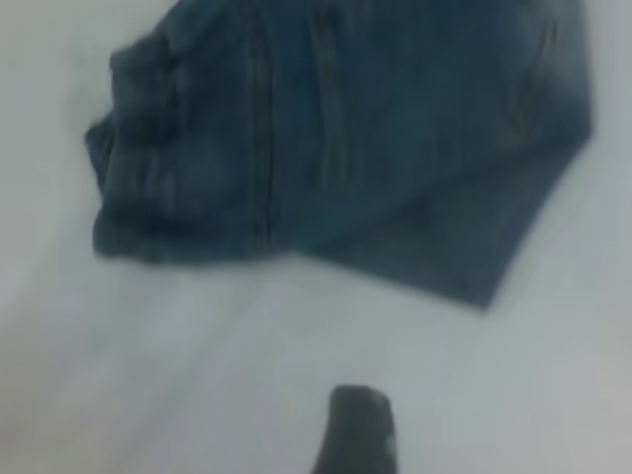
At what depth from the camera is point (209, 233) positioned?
596mm

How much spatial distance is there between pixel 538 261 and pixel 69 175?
0.317 meters

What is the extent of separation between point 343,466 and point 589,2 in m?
0.491

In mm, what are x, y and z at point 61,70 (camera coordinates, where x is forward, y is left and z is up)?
(667, 178, 116)

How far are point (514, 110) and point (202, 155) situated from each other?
0.192 meters

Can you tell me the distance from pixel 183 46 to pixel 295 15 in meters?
0.076

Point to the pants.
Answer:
(371, 75)

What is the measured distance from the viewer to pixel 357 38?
0.571 meters

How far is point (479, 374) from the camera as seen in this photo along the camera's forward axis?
21.66 inches

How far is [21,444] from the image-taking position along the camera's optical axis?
0.650 metres

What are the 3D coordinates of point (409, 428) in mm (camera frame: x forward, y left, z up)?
(562, -53, -109)

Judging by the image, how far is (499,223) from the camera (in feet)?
1.770

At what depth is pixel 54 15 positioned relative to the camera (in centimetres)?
67.6

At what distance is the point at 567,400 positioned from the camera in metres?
0.531

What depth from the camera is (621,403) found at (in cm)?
52.0
